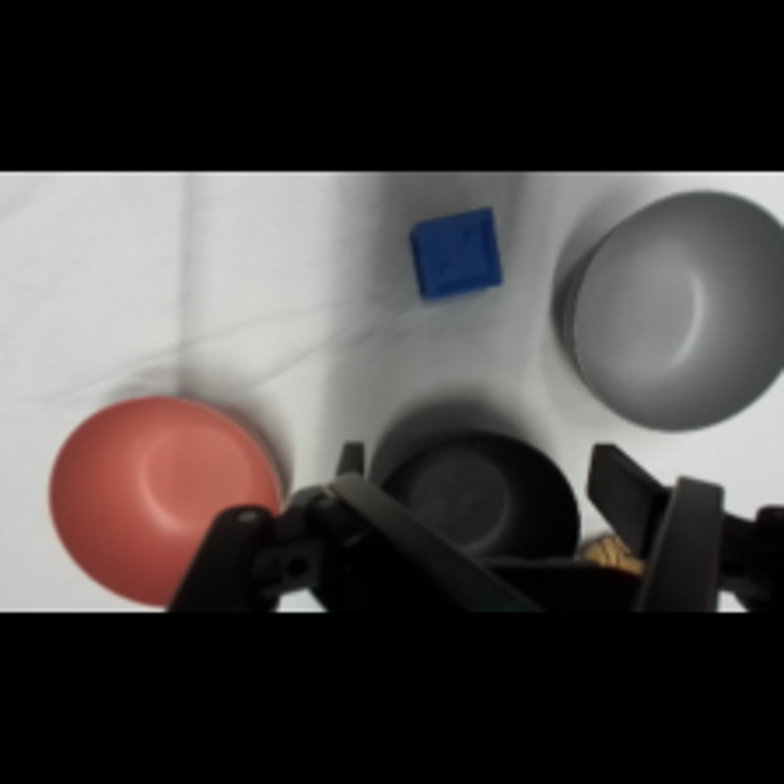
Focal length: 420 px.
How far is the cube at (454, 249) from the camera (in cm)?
30.4
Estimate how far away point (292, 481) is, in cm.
38.7
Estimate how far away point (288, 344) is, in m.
0.364
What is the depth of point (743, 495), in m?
0.412
